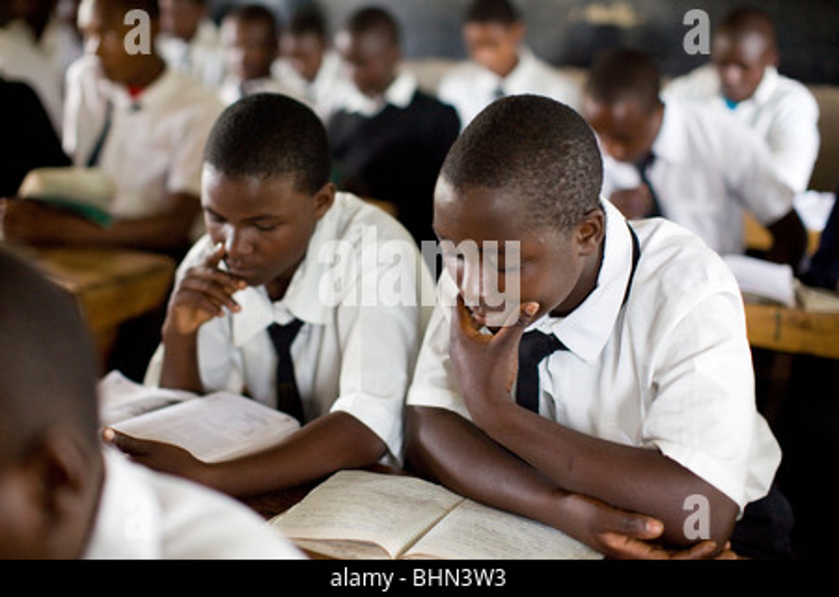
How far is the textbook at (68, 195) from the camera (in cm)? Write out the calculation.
Edge pixels: (19, 187), (113, 220)
Real size: about 27.8 cm
Size in pixels = sqrt((113 - 19)^2 + (220 - 187)^2) = 100 px
Focal length: about 860 px
Depth = focal length * real size / size in pixels = 860 * 27.8 / 100 = 239.1 cm
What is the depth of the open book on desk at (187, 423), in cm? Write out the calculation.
Edge pixels: (99, 392), (299, 428)
Real size: about 33.4 cm
Size in pixels = sqrt((299 - 99)^2 + (428 - 392)^2) = 203 px
Depth = focal length * real size / size in pixels = 860 * 33.4 / 203 = 141.5 cm
